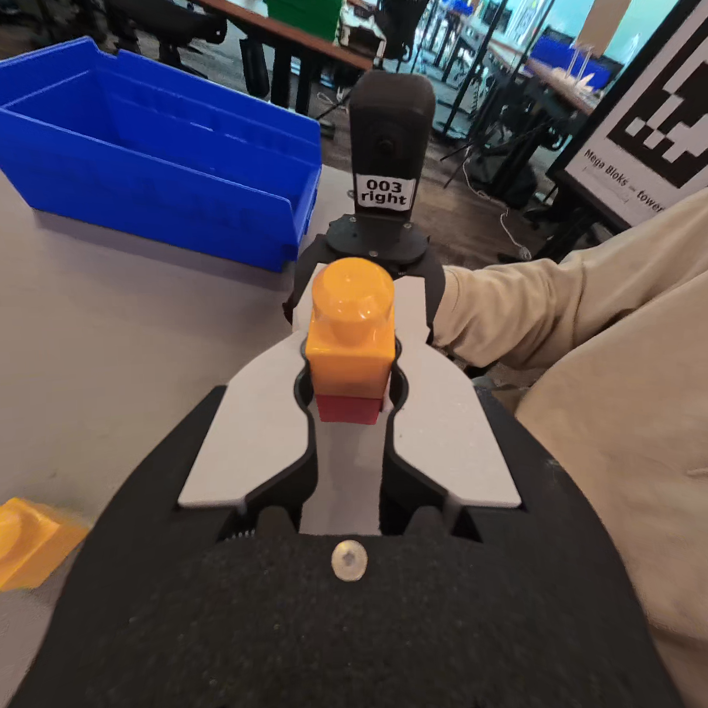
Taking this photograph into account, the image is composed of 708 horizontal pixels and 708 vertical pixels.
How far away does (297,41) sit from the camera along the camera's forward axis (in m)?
1.216

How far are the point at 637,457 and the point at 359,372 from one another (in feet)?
1.123

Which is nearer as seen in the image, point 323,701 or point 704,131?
point 323,701

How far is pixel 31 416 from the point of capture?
0.214 meters

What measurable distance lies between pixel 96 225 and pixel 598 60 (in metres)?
3.113

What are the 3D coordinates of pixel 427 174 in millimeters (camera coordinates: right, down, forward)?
(643, -1558, 2584)

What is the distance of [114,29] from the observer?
2282 mm

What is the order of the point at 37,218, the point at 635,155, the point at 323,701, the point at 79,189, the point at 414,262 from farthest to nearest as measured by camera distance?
the point at 635,155 > the point at 37,218 > the point at 79,189 > the point at 414,262 > the point at 323,701

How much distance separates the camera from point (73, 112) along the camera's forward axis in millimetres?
344

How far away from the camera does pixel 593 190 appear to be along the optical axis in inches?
21.69

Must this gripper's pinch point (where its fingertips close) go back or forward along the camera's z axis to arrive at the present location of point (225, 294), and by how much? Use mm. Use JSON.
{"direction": "forward", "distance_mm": 183}

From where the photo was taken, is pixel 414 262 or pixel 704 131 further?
pixel 704 131

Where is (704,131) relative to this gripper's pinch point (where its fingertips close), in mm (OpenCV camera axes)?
(505, -310, 283)

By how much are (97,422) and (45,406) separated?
0.126 feet

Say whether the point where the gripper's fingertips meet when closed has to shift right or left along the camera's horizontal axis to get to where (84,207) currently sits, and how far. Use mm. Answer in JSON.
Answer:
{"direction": "left", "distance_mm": 277}

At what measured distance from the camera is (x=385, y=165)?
0.601 feet

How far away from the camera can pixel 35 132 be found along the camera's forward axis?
0.805 ft

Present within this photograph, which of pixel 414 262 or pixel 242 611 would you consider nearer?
pixel 242 611

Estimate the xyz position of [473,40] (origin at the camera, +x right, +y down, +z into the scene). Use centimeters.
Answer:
(132.4, -347.5, 328.8)

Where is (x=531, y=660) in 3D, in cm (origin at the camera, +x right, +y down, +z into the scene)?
(2.4, 4.1, 3.9)

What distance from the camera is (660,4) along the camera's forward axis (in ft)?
10.010

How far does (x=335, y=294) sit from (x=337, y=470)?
0.664 ft

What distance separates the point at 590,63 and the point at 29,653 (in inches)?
122.69

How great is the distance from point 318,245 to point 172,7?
8.403 feet

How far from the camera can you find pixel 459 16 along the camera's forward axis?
373.5cm

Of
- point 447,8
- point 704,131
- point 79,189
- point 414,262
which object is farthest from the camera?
point 447,8

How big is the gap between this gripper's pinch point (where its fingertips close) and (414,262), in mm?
91
